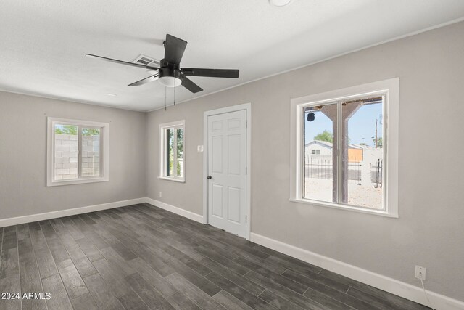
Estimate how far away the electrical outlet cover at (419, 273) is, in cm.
196.5
